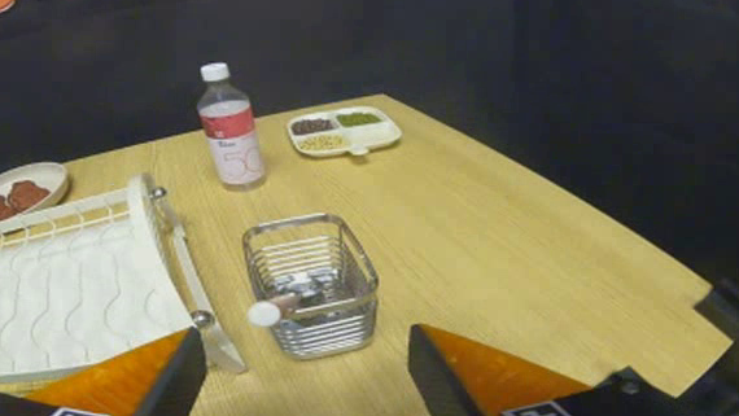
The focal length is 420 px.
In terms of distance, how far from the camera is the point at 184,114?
0.707 meters

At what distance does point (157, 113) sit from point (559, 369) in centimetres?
74.5

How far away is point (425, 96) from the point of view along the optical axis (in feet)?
2.978

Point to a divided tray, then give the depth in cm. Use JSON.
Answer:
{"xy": [345, 132], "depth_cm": 62.9}

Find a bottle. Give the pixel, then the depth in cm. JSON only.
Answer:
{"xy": [231, 126], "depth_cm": 45.6}

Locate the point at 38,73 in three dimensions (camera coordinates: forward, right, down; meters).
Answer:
(0.530, -0.557, -0.268)

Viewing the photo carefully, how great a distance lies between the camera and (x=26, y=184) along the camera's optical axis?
0.517 m

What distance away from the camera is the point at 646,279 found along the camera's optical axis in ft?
1.176

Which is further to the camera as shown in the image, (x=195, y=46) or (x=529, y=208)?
(x=195, y=46)

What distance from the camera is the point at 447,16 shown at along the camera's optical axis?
0.809 metres

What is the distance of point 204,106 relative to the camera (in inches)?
17.51

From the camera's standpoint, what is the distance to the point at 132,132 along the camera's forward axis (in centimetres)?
68.0

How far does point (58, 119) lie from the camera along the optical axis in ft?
1.958

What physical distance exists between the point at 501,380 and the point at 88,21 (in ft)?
2.512

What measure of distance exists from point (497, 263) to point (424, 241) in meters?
0.079

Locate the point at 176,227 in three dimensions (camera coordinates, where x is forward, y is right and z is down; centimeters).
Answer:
(42.7, -20.7, 2.6)

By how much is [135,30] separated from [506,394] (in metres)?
0.751

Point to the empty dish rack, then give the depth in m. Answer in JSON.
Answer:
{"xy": [21, 298], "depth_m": 0.327}

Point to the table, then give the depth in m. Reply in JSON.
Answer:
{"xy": [489, 253], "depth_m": 0.410}

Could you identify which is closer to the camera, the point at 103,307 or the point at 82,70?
the point at 103,307

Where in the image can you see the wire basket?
[313, 285]

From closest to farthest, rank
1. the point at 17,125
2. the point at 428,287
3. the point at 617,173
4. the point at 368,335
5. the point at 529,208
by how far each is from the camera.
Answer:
the point at 368,335 → the point at 428,287 → the point at 529,208 → the point at 17,125 → the point at 617,173
